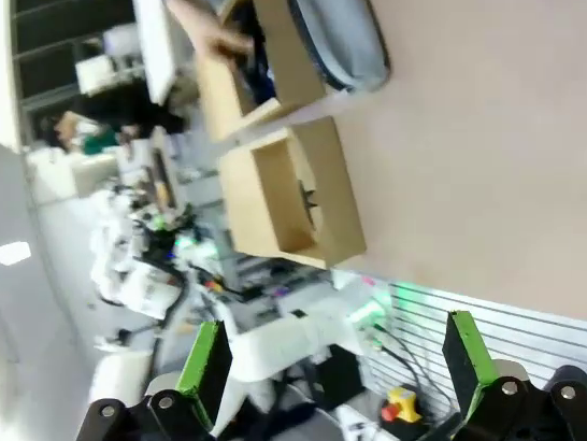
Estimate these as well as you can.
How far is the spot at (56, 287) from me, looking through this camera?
4.741 meters.
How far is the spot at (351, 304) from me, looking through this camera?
0.913 meters.
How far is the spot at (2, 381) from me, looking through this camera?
2.237 meters.
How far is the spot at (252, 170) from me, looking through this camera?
0.791 meters.
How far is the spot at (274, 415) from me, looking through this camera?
2.725 meters.
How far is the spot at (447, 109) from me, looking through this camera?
0.426 meters.
